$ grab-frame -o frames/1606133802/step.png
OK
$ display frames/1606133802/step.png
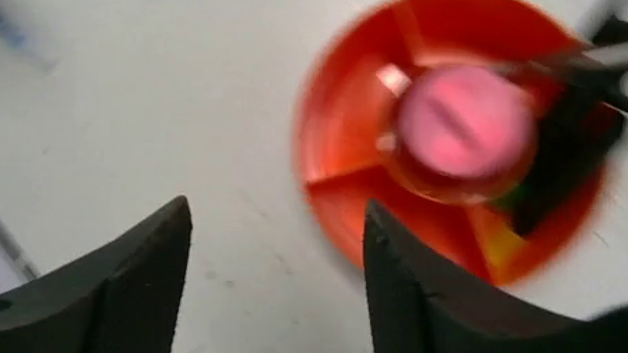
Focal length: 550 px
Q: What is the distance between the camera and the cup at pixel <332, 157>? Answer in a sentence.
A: Measured from the camera, the cup at pixel <332, 157> is 302 mm away.
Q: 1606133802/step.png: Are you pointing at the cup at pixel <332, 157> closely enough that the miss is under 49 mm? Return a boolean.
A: False
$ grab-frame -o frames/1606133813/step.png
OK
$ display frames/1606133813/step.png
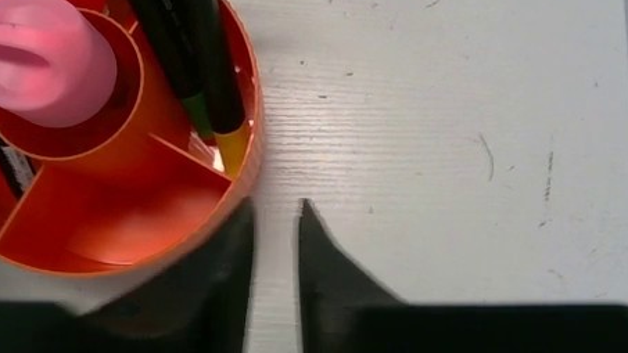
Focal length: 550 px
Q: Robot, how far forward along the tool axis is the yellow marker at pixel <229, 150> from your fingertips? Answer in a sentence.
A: The forward offset of the yellow marker at pixel <229, 150> from the gripper's fingertips along the gripper's pointing direction is 84 mm.
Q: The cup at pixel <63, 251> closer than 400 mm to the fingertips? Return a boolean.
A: True
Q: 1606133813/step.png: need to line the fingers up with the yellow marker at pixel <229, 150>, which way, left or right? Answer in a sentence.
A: Horizontally, the yellow marker at pixel <229, 150> is offset from the gripper to the left.
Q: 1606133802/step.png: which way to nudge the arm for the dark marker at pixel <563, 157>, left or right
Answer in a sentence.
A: To reach the dark marker at pixel <563, 157>, the hand has to go right.
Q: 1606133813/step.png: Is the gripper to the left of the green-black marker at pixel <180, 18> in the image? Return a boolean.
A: False
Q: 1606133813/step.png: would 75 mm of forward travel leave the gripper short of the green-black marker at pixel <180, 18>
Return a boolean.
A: True
